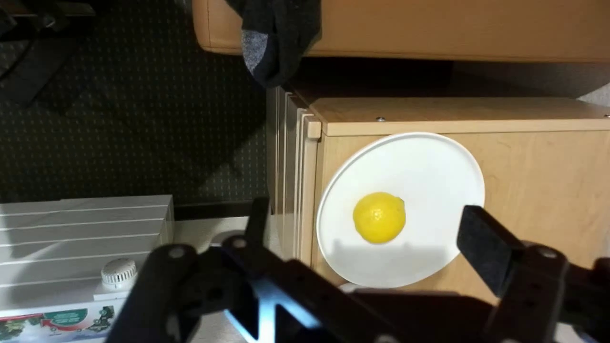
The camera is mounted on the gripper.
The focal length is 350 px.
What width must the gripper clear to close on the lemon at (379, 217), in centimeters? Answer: about 7.2 cm
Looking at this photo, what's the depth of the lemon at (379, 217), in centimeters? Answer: about 46.4 cm
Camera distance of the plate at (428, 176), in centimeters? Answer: about 51.8 cm
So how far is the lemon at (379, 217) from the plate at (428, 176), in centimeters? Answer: about 11.4 cm
